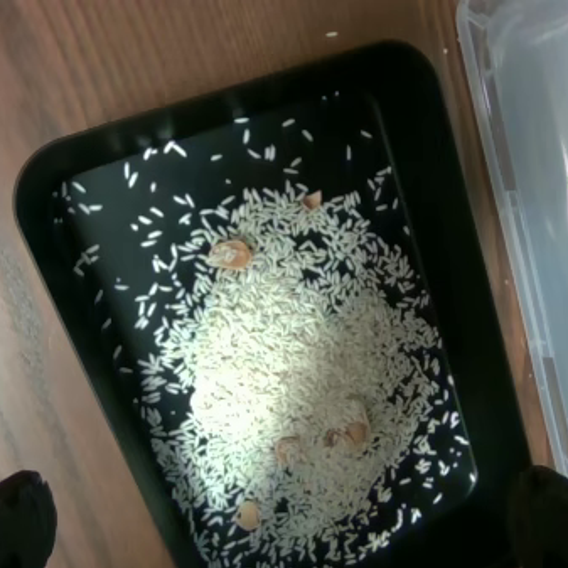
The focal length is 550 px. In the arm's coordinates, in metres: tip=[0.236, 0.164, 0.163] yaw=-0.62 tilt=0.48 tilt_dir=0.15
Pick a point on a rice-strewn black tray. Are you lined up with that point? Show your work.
Rice-strewn black tray: pixel (361, 100)
Where the gripper would land: (146, 328)
Error right in the picture ~ 0.109 m
Error up in the picture ~ 0.112 m
Picture right, in the arm's axes = (cos(yaw), sin(yaw)) = (cos(-0.62), sin(-0.62)) = (0.814, -0.581)
Picture up, in the arm's axes = (-sin(yaw), cos(yaw)) = (0.581, 0.814)
Move = error right * picture right + error up * picture up = 0.109 * (0.814, -0.581) + 0.112 * (0.581, 0.814) = (0.154, 0.028) m
Target = tip + move = (0.236, 0.164) + (0.154, 0.028) = (0.390, 0.192) m
Distance to move = sqrt(0.154**2 + 0.028**2) = 0.157 m
Lined up (within 0.02 m)? 0.157 >= 0.02, so no
